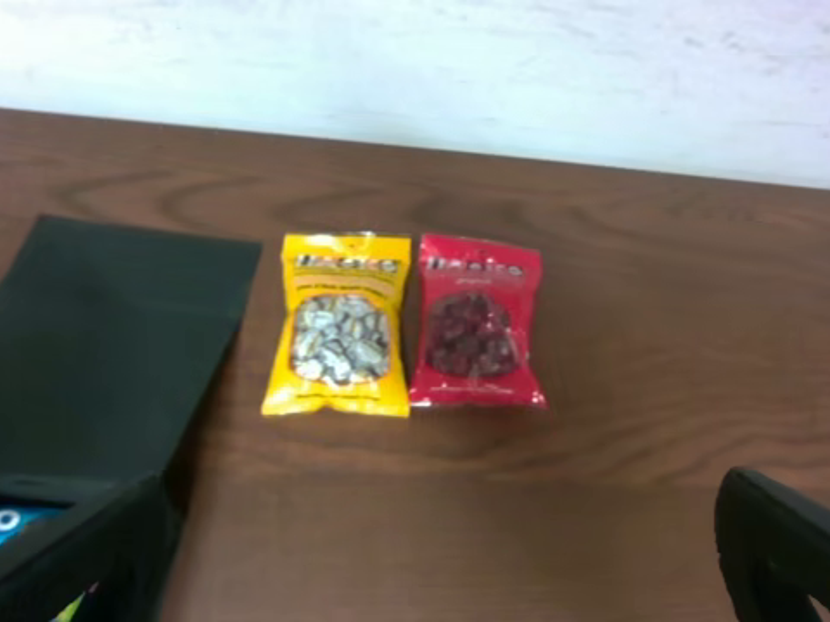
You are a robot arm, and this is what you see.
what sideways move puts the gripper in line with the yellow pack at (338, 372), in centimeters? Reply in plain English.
Lining my fingers up with the yellow pack at (338, 372) takes a sideways move of 7.7 centimeters left.

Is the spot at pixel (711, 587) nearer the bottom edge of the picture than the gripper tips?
Yes.

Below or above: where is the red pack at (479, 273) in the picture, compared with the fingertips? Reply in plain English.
In the picture, the red pack at (479, 273) is above the fingertips.

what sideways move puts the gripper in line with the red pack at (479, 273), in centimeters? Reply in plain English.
Lining my fingers up with the red pack at (479, 273) takes a sideways move of 3.8 centimeters right.

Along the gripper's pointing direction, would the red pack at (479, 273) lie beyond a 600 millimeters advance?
No

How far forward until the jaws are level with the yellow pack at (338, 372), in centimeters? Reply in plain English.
The remaining forward travel before the fingers are even with the yellow pack at (338, 372) is 30.5 centimeters.

